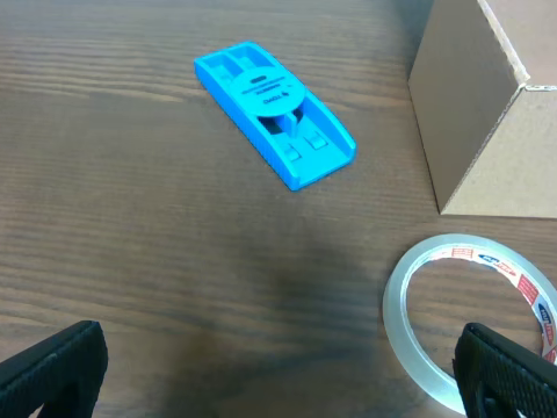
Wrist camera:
Input: which is deeper the point at column 516, row 395 or the point at column 419, row 174
Output: Probably the point at column 419, row 174.
Input: which is deeper the point at column 335, row 199 or the point at column 234, row 331
Output: Probably the point at column 335, row 199.
Input: which is deeper the point at column 450, row 336 or the point at column 399, row 204
Output: Probably the point at column 399, row 204.
